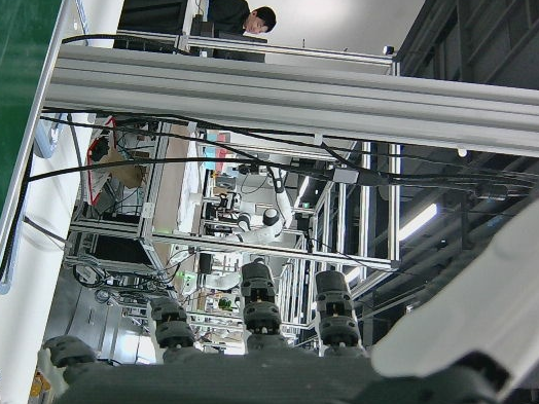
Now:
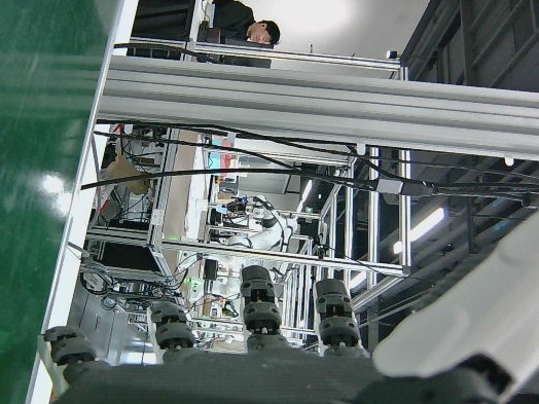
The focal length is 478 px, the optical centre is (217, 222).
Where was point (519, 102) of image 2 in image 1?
[474, 95]
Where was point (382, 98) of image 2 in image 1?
[339, 90]
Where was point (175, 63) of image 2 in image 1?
[138, 54]
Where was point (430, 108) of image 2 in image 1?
[386, 100]
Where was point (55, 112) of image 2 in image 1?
out of view
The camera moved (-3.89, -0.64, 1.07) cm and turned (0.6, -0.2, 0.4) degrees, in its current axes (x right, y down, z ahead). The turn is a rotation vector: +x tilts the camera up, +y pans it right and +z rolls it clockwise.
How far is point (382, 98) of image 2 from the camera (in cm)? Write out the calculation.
In image 1: (339, 90)
Lens distortion: small
Corrected for the turn = (339, 90) rotated by (-0.6, 0.2, -0.4) degrees = (340, 94)
Disparity in x = 340 − 382 = -42 px
Pixels from centre = 340 − 217 = 123 px
Depth = (focal length × move right − pixels from centre × move ahead) / disparity = (478 × (-3.89) − 123 × 1.07) / (-42) = (-1859.42 − 131.61) / (-42) = -1991.03 / (-42) = 47.4 cm
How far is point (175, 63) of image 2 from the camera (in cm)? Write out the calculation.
In image 1: (138, 54)
Lens distortion: small
Corrected for the turn = (138, 54) rotated by (-0.6, 0.2, -0.4) degrees = (139, 60)
Disparity in x = 139 − 175 = -36 px
Pixels from centre = 139 − 217 = -78 px
Depth = (focal length × move right − pixels from centre × move ahead) / disparity = (478 × (-3.89) − (-78) × 1.07) / (-36) = (-1859.42 − (-83.46)) / (-36) = -1775.96 / (-36) = 49.3 cm
